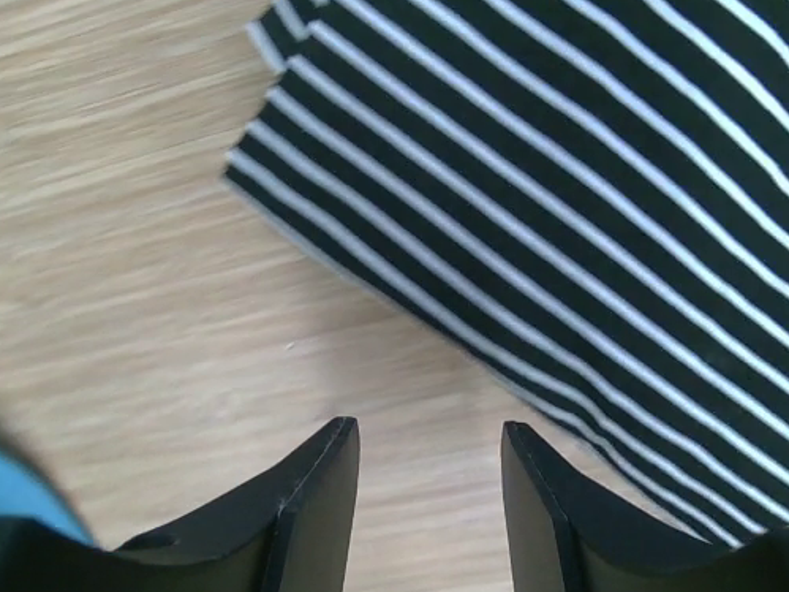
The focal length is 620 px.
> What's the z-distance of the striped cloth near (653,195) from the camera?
approx. 15.3 cm
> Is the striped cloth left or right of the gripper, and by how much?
5.6 cm right
